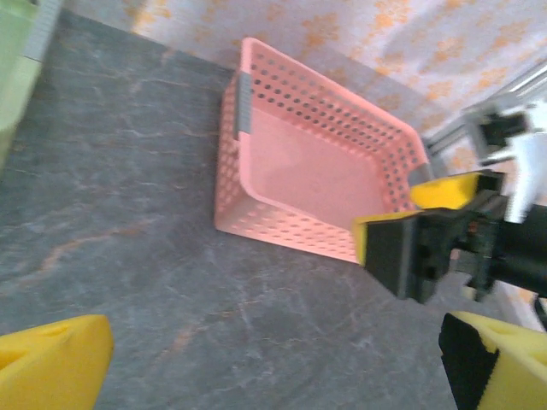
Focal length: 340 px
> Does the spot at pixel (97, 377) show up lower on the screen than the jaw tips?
yes
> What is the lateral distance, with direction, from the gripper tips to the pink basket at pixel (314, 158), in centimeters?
right: 5.4
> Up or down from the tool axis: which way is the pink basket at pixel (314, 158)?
down
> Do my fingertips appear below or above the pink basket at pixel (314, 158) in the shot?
below
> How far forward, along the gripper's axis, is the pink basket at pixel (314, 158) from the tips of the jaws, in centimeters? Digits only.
37.7
